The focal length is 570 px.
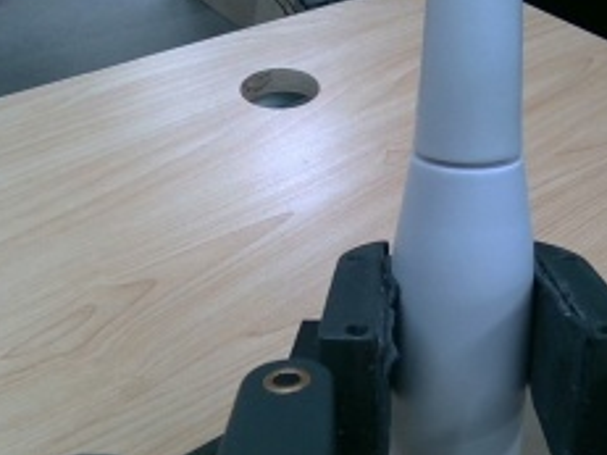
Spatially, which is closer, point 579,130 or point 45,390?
point 45,390

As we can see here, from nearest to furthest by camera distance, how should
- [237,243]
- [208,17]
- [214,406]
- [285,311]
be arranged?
1. [214,406]
2. [285,311]
3. [237,243]
4. [208,17]

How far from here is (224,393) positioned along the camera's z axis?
217 millimetres

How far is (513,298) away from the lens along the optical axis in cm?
8.9

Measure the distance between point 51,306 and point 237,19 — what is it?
167.3cm

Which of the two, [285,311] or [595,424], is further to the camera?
[285,311]

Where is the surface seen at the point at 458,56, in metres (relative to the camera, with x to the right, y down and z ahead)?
(0.024, -0.026, 0.086)

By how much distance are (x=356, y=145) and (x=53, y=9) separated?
1.835 meters

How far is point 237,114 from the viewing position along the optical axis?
35.5cm

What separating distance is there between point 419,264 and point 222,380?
0.149m

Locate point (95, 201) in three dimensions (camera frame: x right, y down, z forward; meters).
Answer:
(-0.100, -0.012, 0.300)

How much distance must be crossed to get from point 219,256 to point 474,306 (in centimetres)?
19.2

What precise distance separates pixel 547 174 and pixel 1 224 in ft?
0.905

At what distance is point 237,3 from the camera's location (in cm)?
174.6

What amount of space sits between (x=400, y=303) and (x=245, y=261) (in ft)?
0.583

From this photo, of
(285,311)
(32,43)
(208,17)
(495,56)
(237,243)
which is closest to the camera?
(495,56)

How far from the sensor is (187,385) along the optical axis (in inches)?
8.70

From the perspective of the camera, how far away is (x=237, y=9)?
1.757 m

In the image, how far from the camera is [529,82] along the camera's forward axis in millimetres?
375

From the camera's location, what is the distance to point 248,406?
67 mm

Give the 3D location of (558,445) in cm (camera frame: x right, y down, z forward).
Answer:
(3.7, 3.2, 7.8)

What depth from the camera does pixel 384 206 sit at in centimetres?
28.9

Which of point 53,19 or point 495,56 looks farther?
point 53,19
